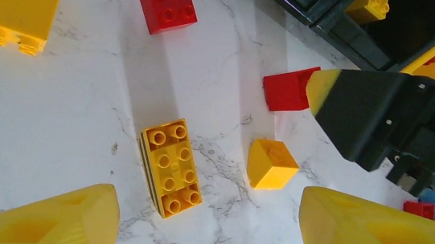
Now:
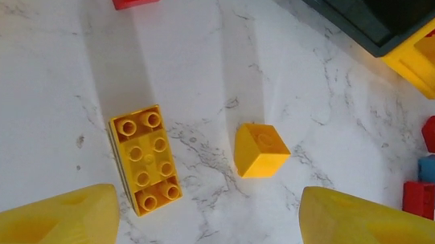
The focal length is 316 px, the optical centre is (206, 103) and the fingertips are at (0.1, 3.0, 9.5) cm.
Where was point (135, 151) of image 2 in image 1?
[164, 158]
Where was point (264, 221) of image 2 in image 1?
[272, 231]
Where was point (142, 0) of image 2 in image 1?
[174, 27]
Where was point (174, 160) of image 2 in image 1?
[195, 169]
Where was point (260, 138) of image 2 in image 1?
[272, 153]
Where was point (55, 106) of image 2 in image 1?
[95, 116]
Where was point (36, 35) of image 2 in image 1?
[83, 55]
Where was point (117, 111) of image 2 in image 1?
[147, 124]
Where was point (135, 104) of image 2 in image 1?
[162, 118]
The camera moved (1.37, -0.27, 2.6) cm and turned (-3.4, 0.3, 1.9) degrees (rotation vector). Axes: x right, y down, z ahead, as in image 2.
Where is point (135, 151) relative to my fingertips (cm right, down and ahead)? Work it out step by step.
Match in image 1: (164, 158)
Lens distortion: small
Without the rotation = (164, 158) rotated by (3.4, -0.3, -1.9) degrees = (164, 140)
Disparity in x = 164 - 135 = 29 px
Pixels from centre = 164 - 206 = -42 px
Depth = (focal length * move right - pixels from centre * move ahead) / disparity = (316 * 1.37 - (-42) * 2.6) / 29 = (432.92 - (-109.2)) / 29 = 542.12 / 29 = 18.7 cm
Right of the camera = (x - centre x) * depth / focal length = (135 - 206) * 18.7 / 316 = -4.2 cm
Down from the camera = (y - centre y) * depth / focal length = (151 - 103) * 18.7 / 316 = 2.8 cm
Offset = (right, down, depth) - fingertips = (-4.2, 2.8, 18.7) - (0.1, 3.0, 9.5) = (-4.3, -0.2, 9.2) cm
Would closing now pinch that exact spot? no
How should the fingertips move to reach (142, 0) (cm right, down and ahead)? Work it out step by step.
Match in image 1: (174, 27)
Lens distortion: small
Without the rotation = (174, 27) rotated by (3.4, -0.3, -1.9) degrees = (169, 8)
Disparity in x = 169 - 142 = 27 px
Pixels from centre = 169 - 206 = -37 px
Depth = (focal length * move right - pixels from centre * move ahead) / disparity = (316 * 1.37 - (-37) * 2.6) / 27 = (432.92 - (-96.2)) / 27 = 529.12 / 27 = 19.6 cm
Right of the camera = (x - centre x) * depth / focal length = (142 - 206) * 19.6 / 316 = -4.0 cm
Down from the camera = (y - centre y) * depth / focal length = (0 - 103) * 19.6 / 316 = -6.4 cm
Offset = (right, down, depth) - fingertips = (-4.0, -6.4, 19.6) - (0.1, 3.0, 9.5) = (-4.1, -9.4, 10.1) cm
Would closing now pinch that exact spot? no
